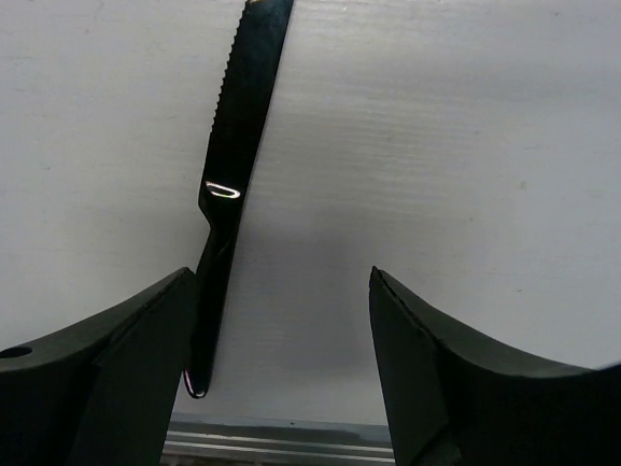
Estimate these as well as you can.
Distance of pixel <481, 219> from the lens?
approx. 0.179 metres
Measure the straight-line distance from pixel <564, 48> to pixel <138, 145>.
approx. 0.166 metres
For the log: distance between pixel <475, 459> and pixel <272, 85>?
approx. 0.136 metres
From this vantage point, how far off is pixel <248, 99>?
approx. 0.161 metres
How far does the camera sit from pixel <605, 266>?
approx. 0.186 metres
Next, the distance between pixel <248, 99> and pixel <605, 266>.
approx. 0.168 metres
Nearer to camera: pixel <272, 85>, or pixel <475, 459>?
pixel <475, 459>
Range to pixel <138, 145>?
approx. 0.170 metres
